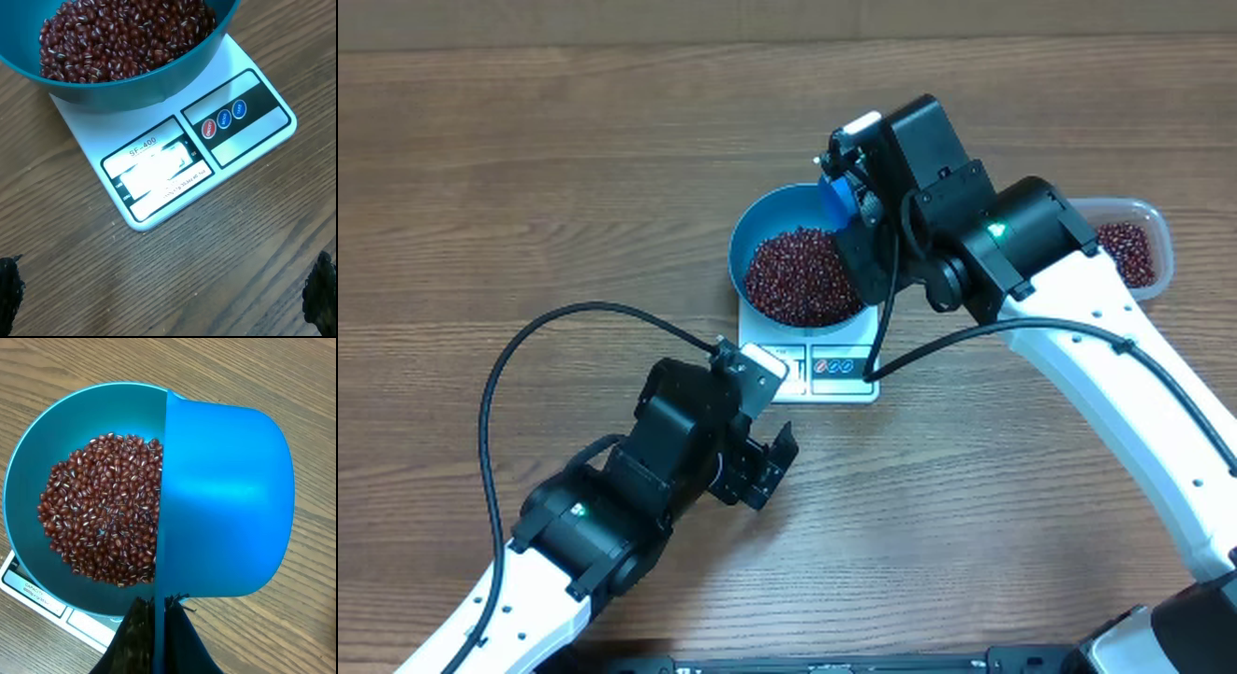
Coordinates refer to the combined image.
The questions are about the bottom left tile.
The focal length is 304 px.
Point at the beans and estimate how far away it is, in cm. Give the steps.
Pixel: (101, 510)
Edges: (93, 580), (102, 435)
Apparent size = √((102 − 93)² + (580 − 435)²) = 145 px
Actual size ≈ 12.3 cm
Depth = focal length × actual size / apparent size = 304 × 12.3 / 145 = 25.8 cm
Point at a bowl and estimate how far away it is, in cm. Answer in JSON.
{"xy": [40, 460], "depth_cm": 23.6}
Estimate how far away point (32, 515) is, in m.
0.232
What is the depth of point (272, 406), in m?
0.334
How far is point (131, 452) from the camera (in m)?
0.264
